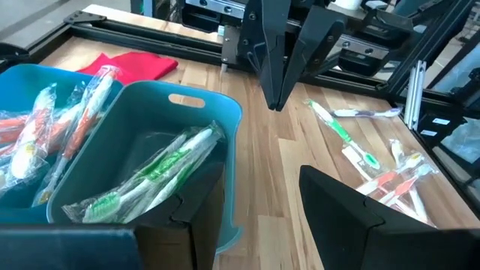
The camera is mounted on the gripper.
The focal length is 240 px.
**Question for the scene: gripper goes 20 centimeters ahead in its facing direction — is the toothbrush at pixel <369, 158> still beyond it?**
yes

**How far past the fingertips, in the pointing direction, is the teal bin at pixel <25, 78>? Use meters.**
0.199 meters

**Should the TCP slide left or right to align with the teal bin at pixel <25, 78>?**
left

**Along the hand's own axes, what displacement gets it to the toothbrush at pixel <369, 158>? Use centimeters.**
right: 20.8 centimeters, down: 12.1 centimeters and forward: 28.1 centimeters

